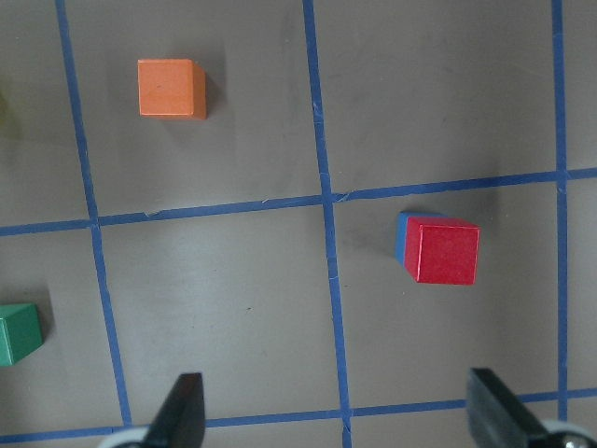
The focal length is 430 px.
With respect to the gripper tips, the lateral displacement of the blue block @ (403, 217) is 8.8 centimeters right.
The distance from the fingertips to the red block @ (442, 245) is 21.8 centimeters.
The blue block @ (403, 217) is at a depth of 42.4 centimeters.
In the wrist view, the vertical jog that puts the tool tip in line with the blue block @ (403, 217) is 3.5 centimeters up.
